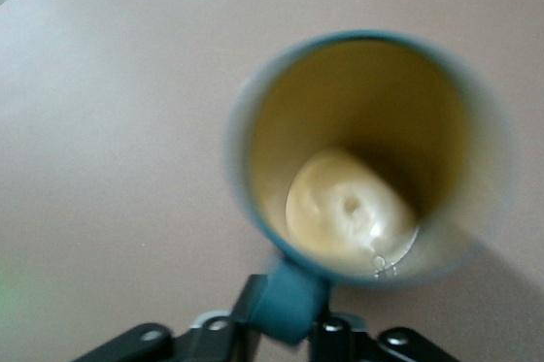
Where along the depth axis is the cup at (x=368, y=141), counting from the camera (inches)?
6.9 in.
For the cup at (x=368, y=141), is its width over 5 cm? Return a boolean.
True
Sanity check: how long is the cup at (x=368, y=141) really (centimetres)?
16.8 cm.
